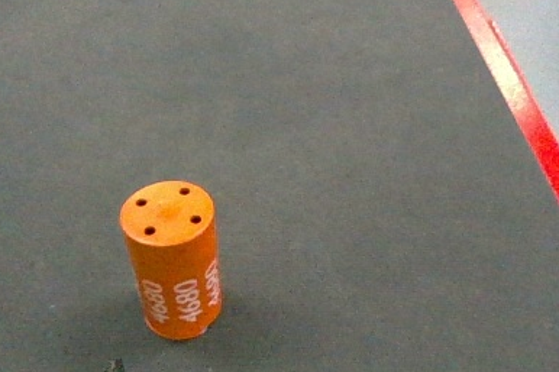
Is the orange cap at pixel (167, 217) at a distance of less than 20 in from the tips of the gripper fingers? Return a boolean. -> True
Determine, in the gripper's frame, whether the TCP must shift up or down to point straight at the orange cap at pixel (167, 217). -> Down
